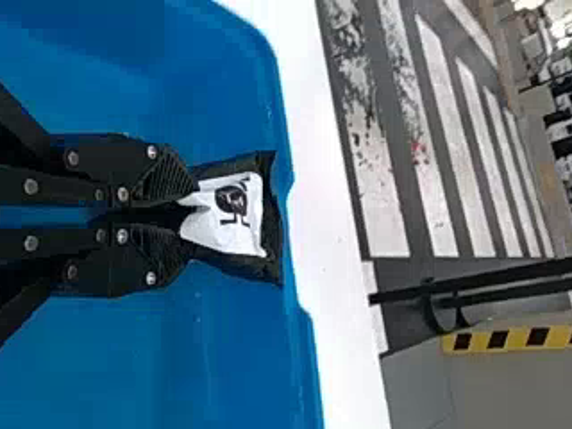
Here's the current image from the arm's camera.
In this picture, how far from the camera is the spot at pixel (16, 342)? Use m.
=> That's 0.207 meters.
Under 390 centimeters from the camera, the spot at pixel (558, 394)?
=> Yes
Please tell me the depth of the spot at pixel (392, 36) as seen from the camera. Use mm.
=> 2858 millimeters.
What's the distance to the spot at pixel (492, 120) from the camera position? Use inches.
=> Looks like 181.8 inches.
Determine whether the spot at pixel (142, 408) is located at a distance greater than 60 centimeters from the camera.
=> No
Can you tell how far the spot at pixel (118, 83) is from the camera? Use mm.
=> Roughly 279 millimeters from the viewpoint.
